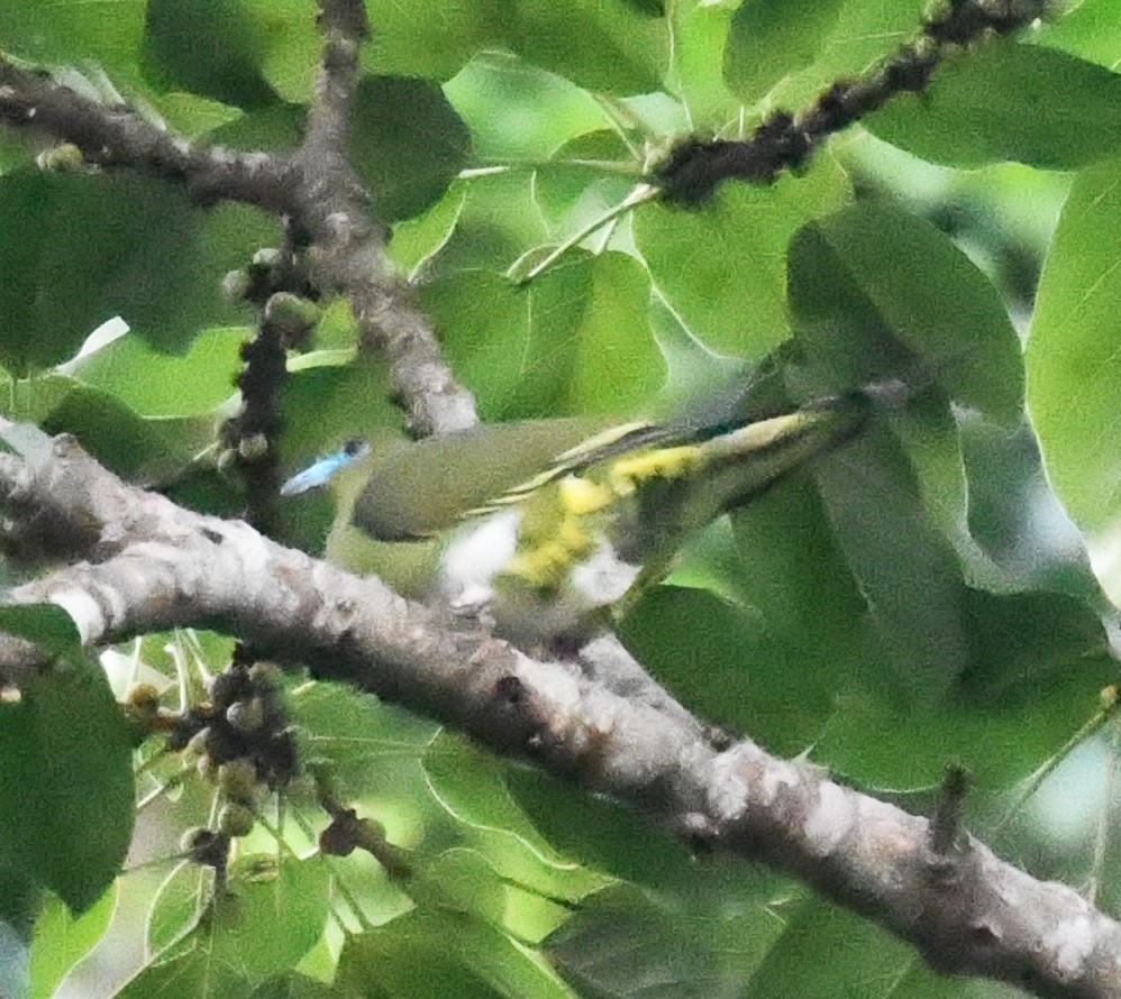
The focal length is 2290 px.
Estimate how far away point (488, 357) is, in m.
1.146
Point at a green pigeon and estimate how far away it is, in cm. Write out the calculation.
Location: (570, 503)
Edge pixels: (327, 552), (902, 395)
Apparent span = sqrt((902 - 327)^2 + (552 - 395)^2) = 596 px
Actual span ≈ 23.4 cm
Depth = focal length * actual span / apparent span = 2290 * 23.4 / 596 = 89.9 cm
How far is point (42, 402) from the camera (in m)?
1.080
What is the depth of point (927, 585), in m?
0.977
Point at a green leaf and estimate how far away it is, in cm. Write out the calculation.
Location: (896, 566)
Edge pixels: (854, 442), (941, 698)
Apparent span = sqrt((941 - 854)^2 + (698 - 442)^2) = 270 px
Actual span ≈ 11.5 cm
Depth = focal length * actual span / apparent span = 2290 * 11.5 / 270 = 97.5 cm
